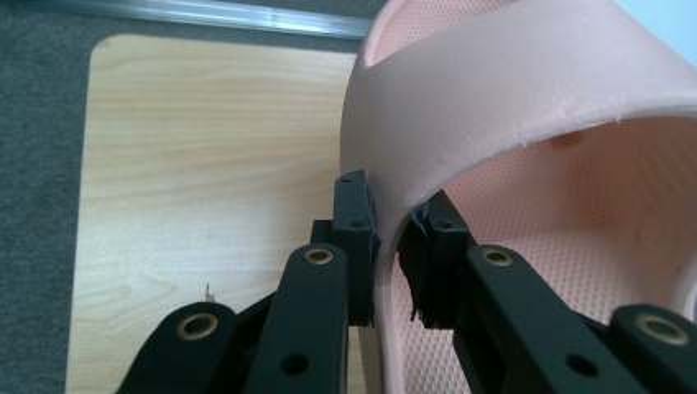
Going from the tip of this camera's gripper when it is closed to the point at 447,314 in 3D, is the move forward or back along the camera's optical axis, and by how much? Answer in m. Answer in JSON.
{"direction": "back", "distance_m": 0.026}

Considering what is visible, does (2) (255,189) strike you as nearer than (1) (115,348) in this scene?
No

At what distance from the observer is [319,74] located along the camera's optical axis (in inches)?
12.37

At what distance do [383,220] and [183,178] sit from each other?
20.2 cm

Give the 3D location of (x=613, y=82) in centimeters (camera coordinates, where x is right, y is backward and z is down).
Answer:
(5.9, -7.8, -2.5)

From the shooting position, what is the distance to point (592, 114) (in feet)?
0.25

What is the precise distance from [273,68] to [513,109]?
0.850 ft

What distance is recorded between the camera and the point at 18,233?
2.466 feet

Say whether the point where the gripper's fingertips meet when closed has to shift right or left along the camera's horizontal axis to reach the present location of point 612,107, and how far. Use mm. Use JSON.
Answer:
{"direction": "right", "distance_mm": 47}

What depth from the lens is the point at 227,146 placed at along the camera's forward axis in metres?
0.27

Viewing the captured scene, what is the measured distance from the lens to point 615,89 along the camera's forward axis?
0.08 metres

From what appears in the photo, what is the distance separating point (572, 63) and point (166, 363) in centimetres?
10.2

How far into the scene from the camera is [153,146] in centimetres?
25.0

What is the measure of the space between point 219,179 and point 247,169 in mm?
21

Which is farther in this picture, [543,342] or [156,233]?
[156,233]

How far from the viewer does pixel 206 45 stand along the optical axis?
28.9cm

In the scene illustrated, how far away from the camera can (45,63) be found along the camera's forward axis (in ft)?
2.90

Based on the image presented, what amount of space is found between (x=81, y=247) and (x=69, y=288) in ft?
2.28

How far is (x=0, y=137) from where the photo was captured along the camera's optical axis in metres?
0.80

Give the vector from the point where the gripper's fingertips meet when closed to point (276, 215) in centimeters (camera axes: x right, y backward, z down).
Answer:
(-6.2, -15.0, 1.2)

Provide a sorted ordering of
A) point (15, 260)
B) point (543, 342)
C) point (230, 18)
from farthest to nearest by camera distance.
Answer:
point (230, 18), point (15, 260), point (543, 342)

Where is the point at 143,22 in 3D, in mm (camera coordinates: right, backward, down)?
(-578, -999, -495)

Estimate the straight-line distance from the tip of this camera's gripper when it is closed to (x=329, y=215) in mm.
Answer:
164

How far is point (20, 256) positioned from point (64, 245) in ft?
0.25

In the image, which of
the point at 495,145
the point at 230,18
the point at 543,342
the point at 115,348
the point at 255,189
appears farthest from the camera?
the point at 230,18

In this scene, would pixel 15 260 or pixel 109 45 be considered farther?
pixel 15 260

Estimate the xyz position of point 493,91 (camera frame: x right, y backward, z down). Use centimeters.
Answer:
(3.5, -8.5, -2.5)
